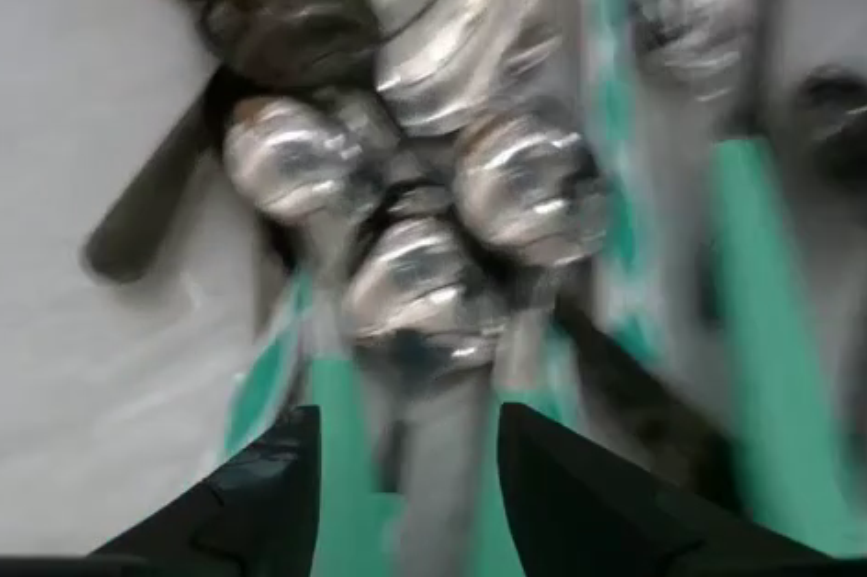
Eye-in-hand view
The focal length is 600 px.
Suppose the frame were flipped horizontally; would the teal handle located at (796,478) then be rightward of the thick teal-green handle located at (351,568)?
no
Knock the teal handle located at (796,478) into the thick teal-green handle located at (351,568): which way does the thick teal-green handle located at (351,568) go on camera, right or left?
left
